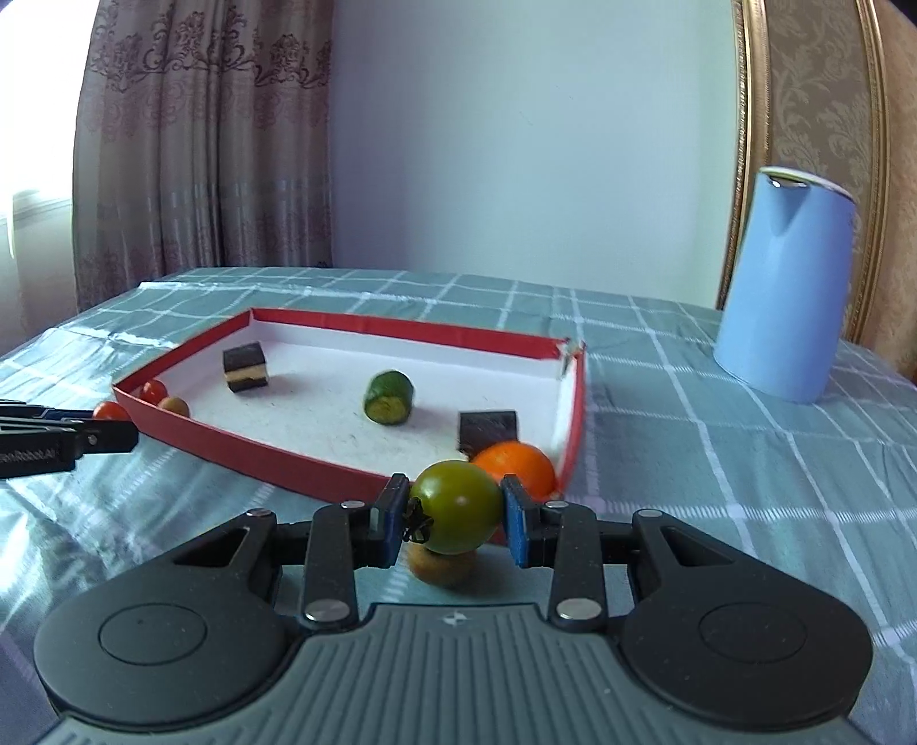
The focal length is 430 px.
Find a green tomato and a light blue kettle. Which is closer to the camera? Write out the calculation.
Green tomato: pixel (457, 492), depth ~ 12.5 cm
Light blue kettle: pixel (781, 324), depth ~ 33.3 cm
Depths: 12.5 < 33.3
Closer to the camera: green tomato
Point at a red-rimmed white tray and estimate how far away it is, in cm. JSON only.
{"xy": [301, 433], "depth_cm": 27.3}
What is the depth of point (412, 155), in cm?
116.0
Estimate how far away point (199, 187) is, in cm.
88.9
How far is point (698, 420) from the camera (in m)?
0.30
